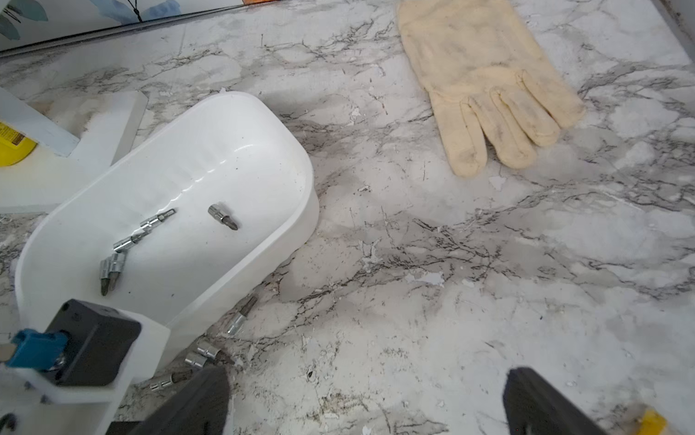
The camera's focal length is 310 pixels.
Checking point [545, 203] against the cream glove at [478, 72], the farther from the camera turns out to be the cream glove at [478, 72].
Point [657, 406] is more remote from the camera than point [519, 402] by 12cm.
Seen from the camera, point [348, 70] lies at a depth of 37cm.
